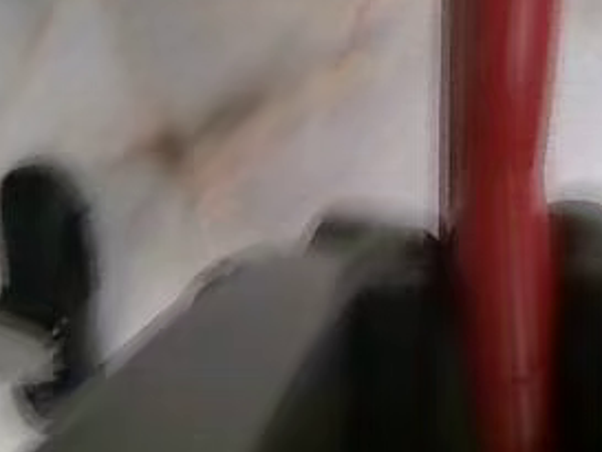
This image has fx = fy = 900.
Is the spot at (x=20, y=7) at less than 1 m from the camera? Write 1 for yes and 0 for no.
1
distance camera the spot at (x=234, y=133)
0.626 m from the camera.
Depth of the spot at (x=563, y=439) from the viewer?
It's roughly 0.064 m from the lens.
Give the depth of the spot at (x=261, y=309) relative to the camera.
0.096 m, roughly.
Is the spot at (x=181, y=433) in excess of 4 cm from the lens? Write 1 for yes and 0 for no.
1
